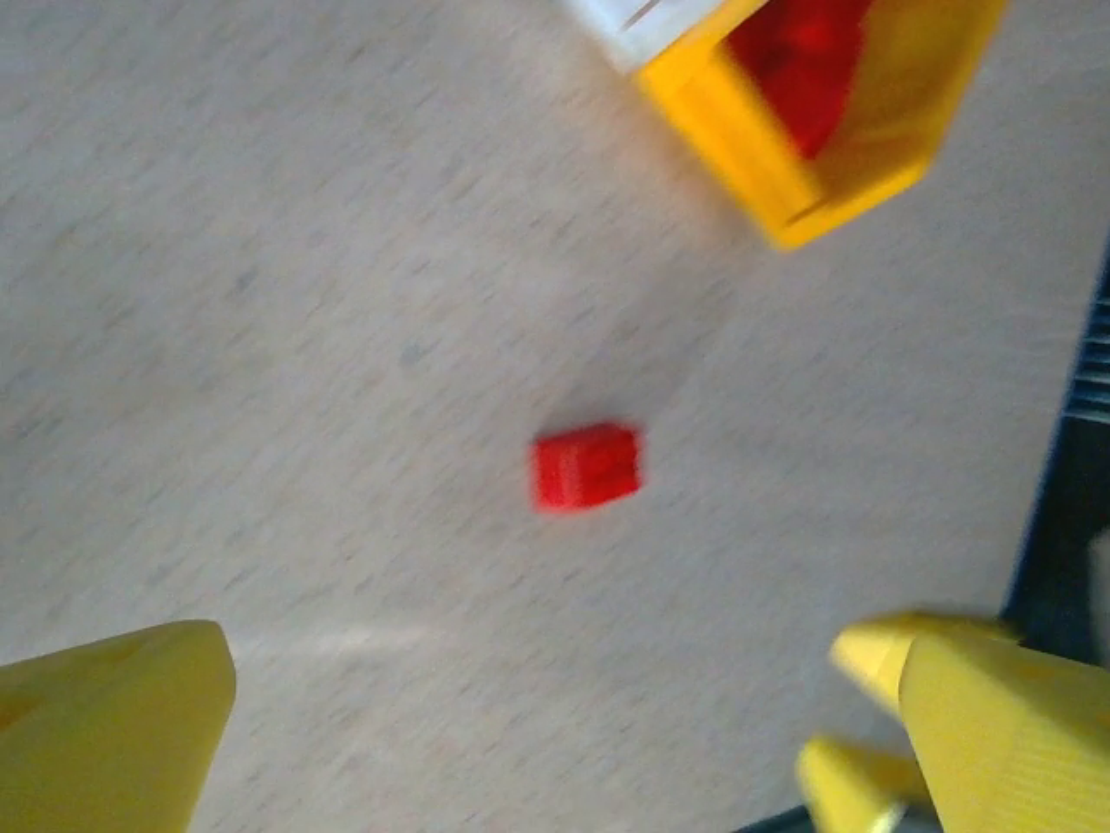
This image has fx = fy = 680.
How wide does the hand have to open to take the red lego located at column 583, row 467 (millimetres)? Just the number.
48
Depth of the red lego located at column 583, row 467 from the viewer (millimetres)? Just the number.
294
